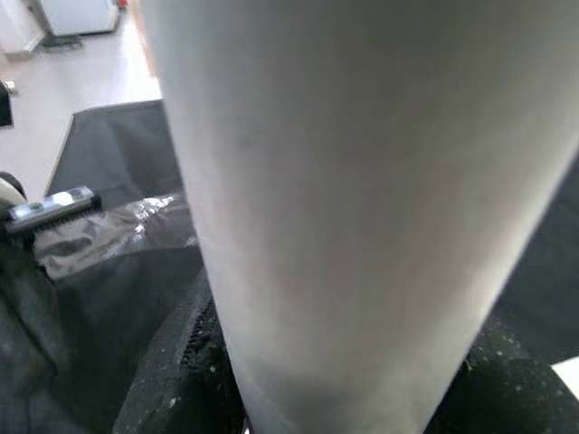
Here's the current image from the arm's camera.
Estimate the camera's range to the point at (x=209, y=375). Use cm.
Depth: 5.9cm.

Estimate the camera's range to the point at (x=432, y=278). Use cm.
Depth: 5.1cm.

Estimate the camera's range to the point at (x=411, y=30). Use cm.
Depth: 3.4cm.

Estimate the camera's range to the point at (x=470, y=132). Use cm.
Depth: 4.0cm.

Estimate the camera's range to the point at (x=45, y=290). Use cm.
Depth: 18.0cm.

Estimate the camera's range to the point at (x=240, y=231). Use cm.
Depth: 5.0cm.

